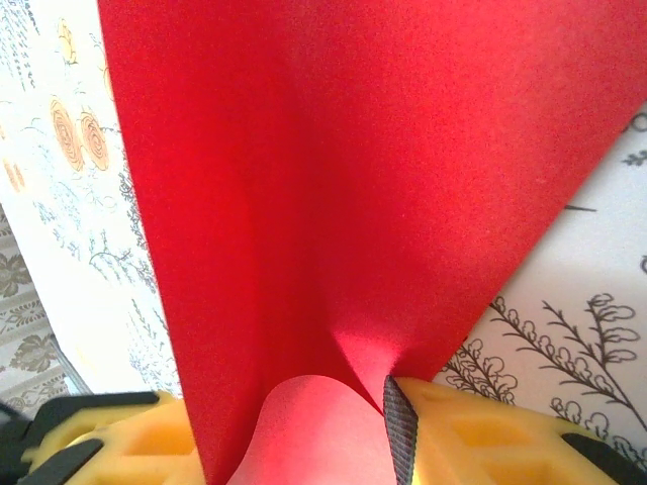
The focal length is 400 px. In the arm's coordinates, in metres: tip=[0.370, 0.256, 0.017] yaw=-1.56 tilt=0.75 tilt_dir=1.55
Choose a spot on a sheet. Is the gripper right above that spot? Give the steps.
Sheet: pixel (354, 182)
Spot straight below the gripper: (344, 381)
Offset right in the image ~ 0.002 m
Offset up in the image ~ 0.051 m
Image right, in the arm's axes = (cos(yaw), sin(yaw)) = (cos(-1.56), sin(-1.56)) = (0.011, -1.000)
Image up, in the arm's axes = (-sin(yaw), cos(yaw)) = (1.000, 0.011)
Move = offset right * image right + offset up * image up = 0.002 * (0.011, -1.000) + 0.051 * (1.000, 0.011) = (0.051, -0.001) m
Goal = tip + move = (0.370, 0.256) + (0.051, -0.001) = (0.421, 0.255) m
Length of the move = sqrt(0.051**2 + (-0.001)**2) = 0.051 m
Lined up (within 0.02 m)? 0.051 >= 0.02, so no
